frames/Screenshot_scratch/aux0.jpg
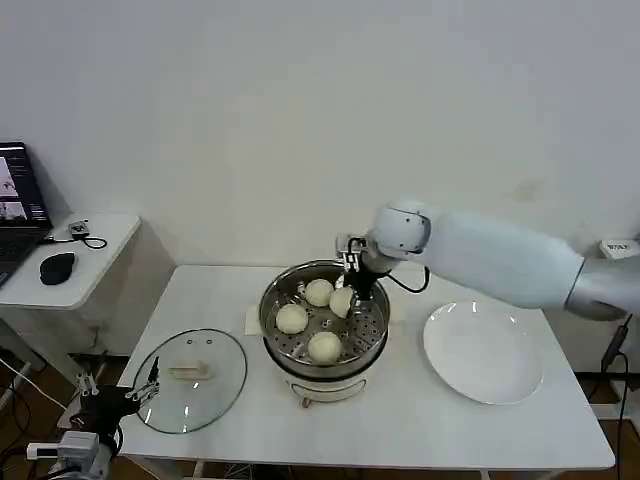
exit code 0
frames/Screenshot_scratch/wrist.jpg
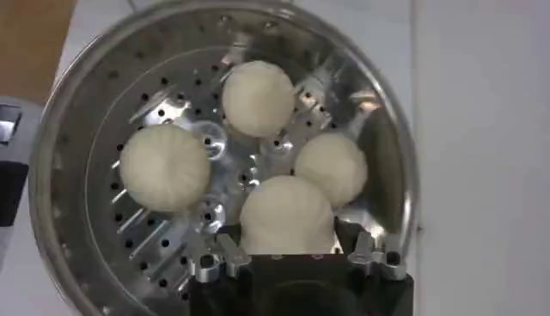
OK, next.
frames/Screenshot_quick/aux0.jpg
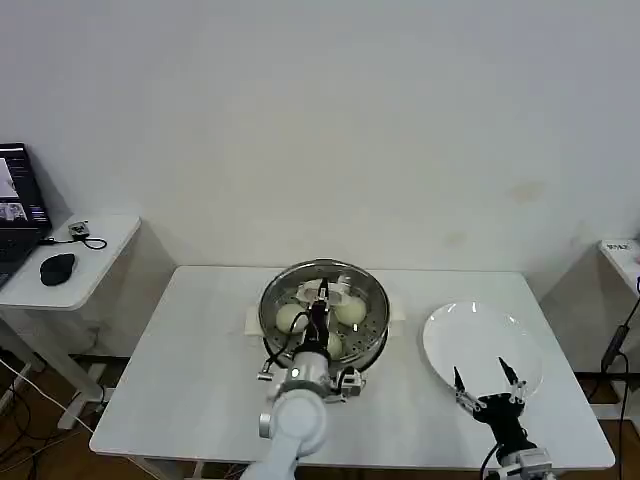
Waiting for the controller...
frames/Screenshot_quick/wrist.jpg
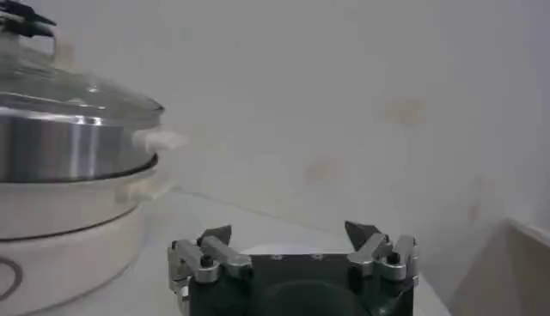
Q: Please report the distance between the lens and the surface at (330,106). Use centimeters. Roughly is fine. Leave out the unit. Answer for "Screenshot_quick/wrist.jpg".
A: 63
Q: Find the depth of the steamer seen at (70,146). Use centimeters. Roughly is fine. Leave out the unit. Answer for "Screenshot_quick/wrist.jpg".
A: 27
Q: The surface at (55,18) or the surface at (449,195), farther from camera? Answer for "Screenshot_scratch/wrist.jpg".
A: surface at (55,18)
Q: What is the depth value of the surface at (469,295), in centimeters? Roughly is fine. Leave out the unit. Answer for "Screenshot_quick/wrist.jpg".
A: 70
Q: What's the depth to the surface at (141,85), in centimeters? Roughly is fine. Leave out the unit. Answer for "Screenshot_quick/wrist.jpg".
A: 67
